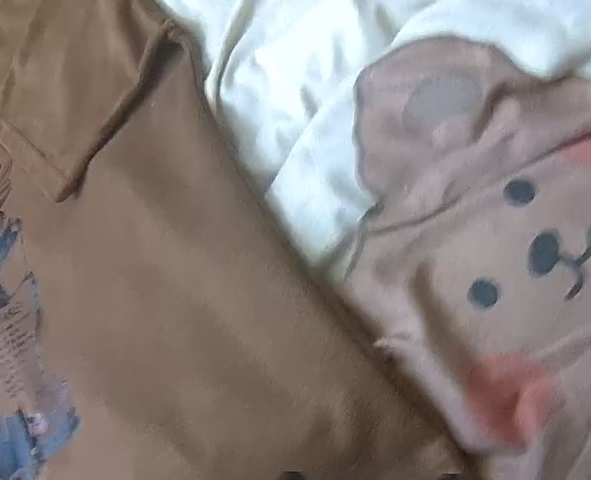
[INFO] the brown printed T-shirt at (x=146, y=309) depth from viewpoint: 29.2 cm.
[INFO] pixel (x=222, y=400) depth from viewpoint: 25.3 cm.
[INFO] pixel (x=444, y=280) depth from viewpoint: 21.5 cm.
